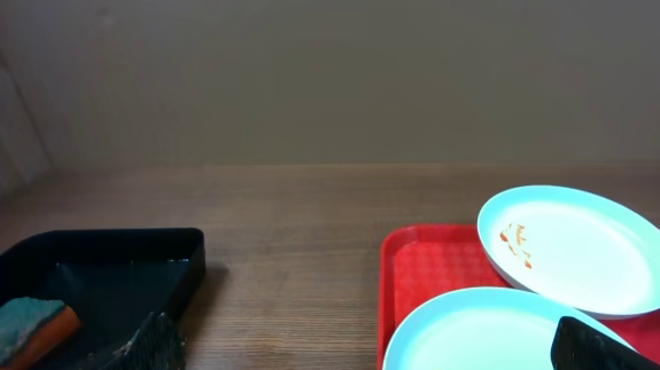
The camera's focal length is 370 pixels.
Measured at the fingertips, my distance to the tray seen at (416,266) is 0.291 metres.
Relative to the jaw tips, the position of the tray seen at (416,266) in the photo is higher.
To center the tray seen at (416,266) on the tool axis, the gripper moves 0.049 metres right and 0.149 metres down.
